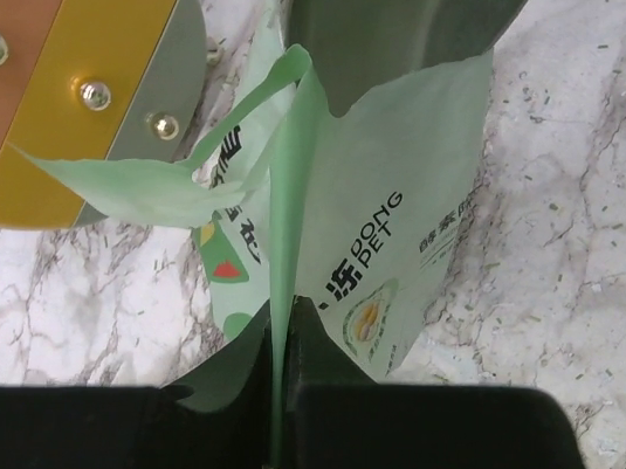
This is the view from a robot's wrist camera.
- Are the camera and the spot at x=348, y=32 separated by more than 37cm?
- no
